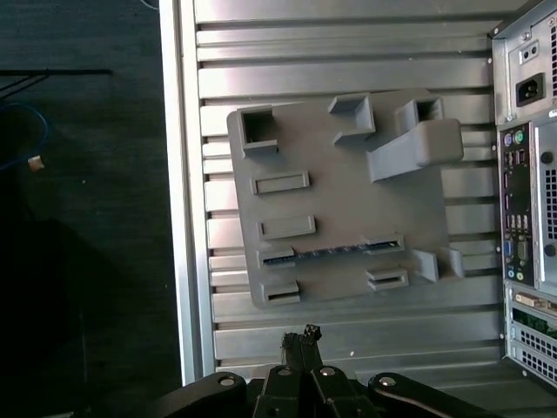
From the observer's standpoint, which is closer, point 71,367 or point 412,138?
point 412,138

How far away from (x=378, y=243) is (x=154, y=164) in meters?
1.017

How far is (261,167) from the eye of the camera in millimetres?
359

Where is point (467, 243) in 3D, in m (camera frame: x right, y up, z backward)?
(0.208, -0.032, -0.374)

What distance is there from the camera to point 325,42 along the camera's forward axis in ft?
1.199

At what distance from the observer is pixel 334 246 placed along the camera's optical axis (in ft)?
1.191

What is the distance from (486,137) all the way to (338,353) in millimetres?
285

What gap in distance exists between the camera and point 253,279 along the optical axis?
36.2cm

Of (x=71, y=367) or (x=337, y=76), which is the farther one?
(x=71, y=367)

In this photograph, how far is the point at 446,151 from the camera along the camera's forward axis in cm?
22.4

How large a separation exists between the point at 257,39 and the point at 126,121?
97.7 centimetres

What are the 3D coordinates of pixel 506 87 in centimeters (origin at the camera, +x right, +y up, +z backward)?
(24.0, 13.2, -35.7)

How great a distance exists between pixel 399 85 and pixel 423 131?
0.170 m

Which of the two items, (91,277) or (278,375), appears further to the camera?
(91,277)

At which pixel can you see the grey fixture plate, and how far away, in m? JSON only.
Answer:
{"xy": [348, 192], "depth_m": 0.362}

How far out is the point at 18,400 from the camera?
1203 mm

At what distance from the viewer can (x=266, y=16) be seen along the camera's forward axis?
1.193 feet

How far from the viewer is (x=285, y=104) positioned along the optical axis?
1.179ft
